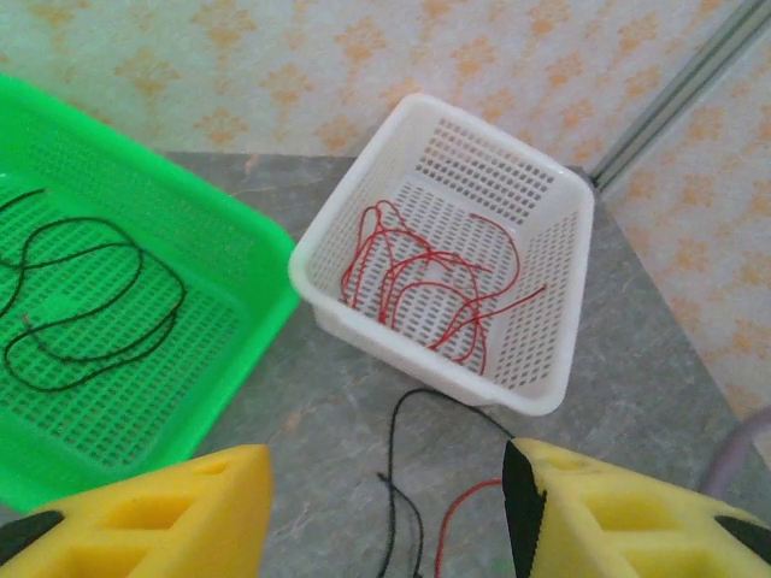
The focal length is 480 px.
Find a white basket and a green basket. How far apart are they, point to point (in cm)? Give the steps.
White basket: pixel (435, 159), depth ~ 63.2 cm
Green basket: pixel (140, 416), depth ~ 39.1 cm
Gap across the image ~ 39.1 cm
Depth gap = 63.2 - 39.1 = 24.1 cm
Distance = sqrt(gap across the image**2 + depth gap**2) = sqrt(39.1**2 + 24.1**2) = 45.9 cm
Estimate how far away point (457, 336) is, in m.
0.530
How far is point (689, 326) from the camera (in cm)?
71.8
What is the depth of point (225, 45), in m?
0.473
